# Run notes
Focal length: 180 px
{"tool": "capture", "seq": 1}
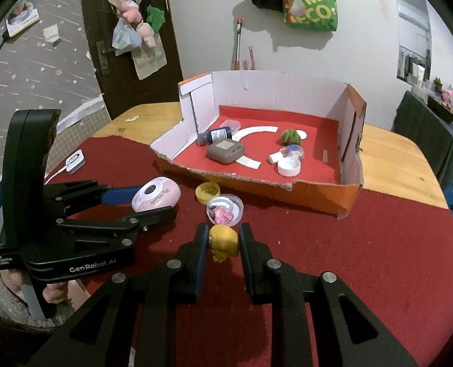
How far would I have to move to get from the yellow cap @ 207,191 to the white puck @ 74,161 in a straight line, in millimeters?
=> 373
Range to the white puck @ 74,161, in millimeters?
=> 339
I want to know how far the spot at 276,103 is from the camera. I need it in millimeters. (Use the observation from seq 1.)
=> 329
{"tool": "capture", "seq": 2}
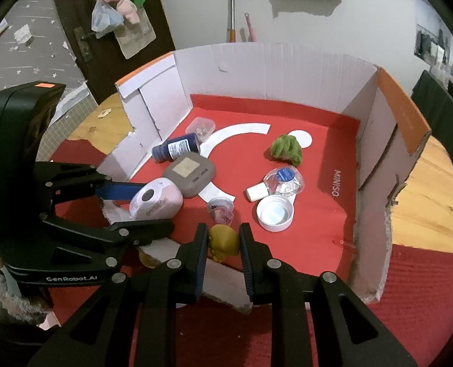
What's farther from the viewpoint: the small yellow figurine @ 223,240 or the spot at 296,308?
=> small yellow figurine @ 223,240
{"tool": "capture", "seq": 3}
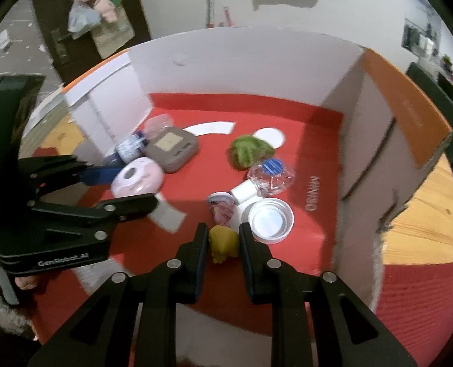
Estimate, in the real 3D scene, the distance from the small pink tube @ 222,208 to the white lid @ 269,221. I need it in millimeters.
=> 35
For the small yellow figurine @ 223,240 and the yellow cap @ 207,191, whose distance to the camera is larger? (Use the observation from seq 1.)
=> yellow cap
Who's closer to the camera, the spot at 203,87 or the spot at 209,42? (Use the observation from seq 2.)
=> spot at 203,87
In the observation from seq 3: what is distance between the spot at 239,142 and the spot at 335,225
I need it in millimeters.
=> 105
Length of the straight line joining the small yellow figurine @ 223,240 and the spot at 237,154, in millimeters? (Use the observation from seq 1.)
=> 180
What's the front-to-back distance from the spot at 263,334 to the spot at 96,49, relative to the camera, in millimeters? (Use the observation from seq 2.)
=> 562
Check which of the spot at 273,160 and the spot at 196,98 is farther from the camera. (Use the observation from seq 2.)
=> spot at 196,98
